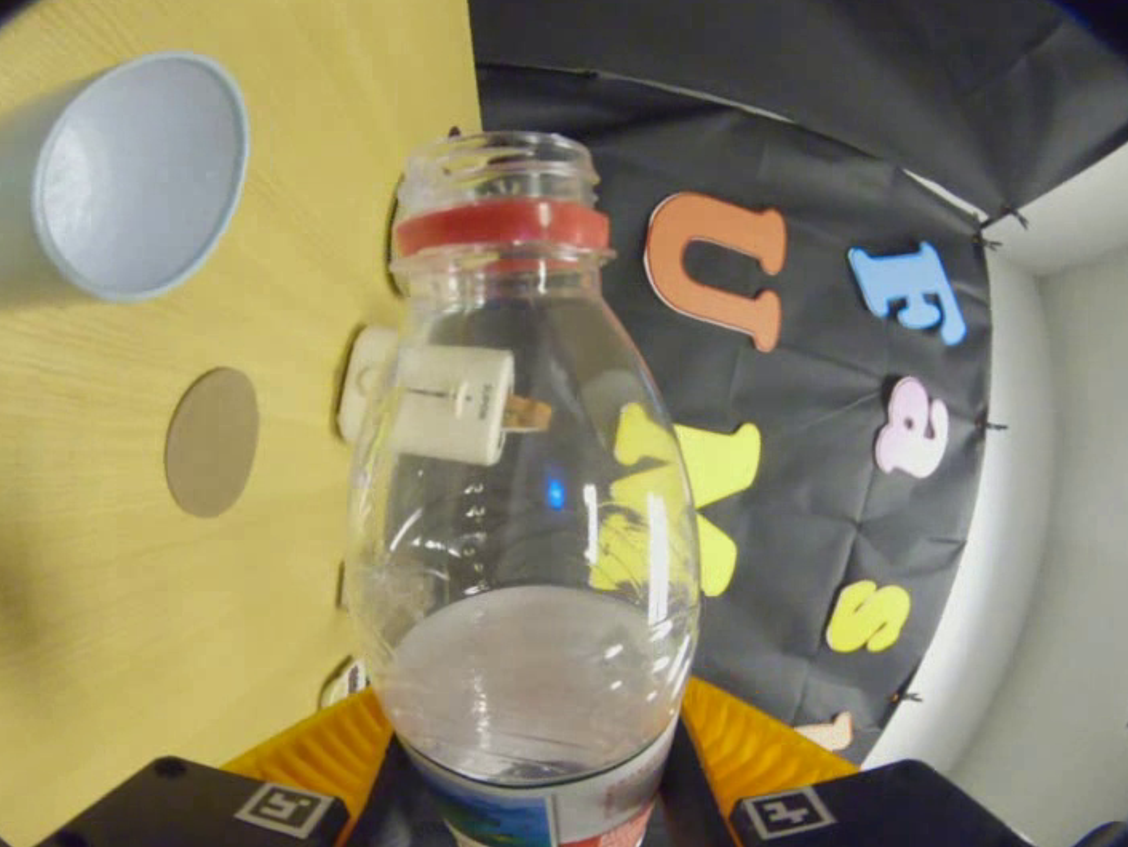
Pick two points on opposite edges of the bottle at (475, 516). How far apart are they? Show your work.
Real size ≈ 5.7 cm
Endpoints: (350, 524), (691, 503)
Size in pixels = √((691 − 350)² + (524 − 503)²) = 342 px
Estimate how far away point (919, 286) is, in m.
0.99
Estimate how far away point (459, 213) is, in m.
0.07
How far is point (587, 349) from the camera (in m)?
0.08
